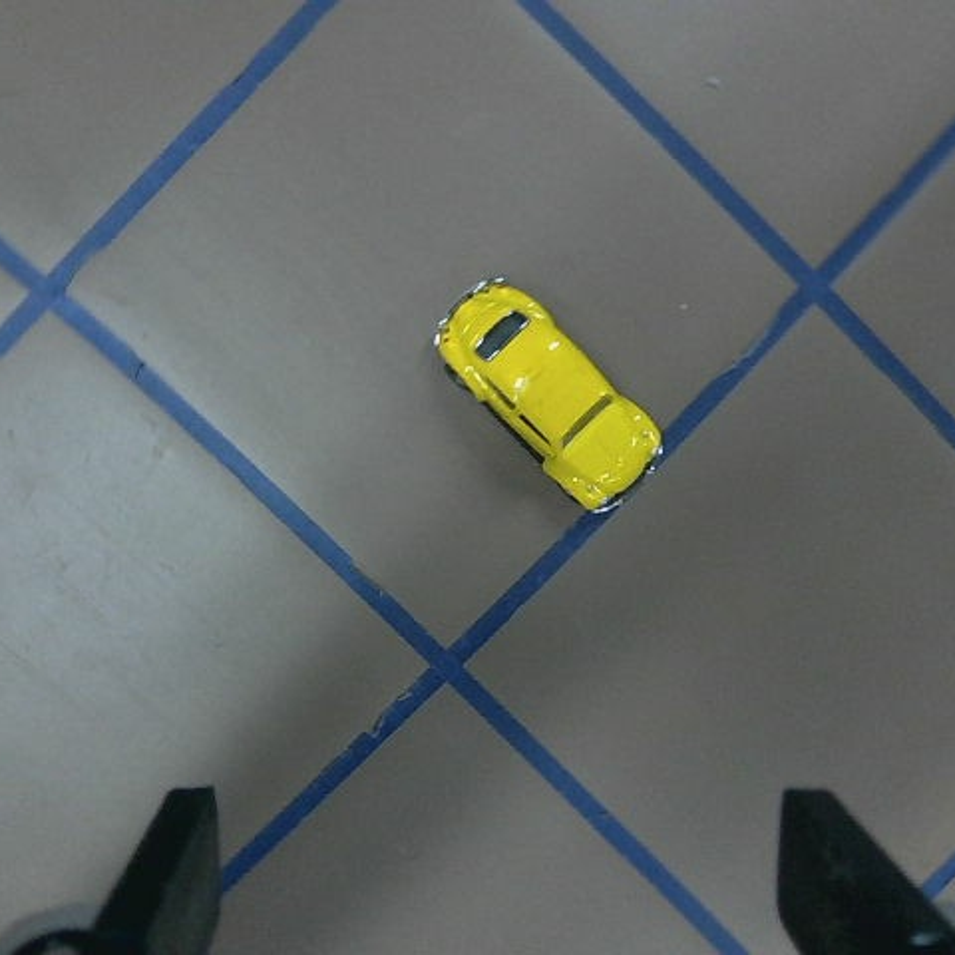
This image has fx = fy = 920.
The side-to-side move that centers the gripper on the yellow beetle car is 19 mm right.
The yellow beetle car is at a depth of 354 mm.
